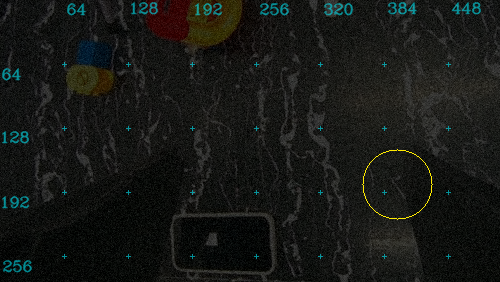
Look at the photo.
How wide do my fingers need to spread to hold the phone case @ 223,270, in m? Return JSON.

{"estimate_m": 0.078}

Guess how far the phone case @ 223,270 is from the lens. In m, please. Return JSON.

{"estimate_m": 0.510}

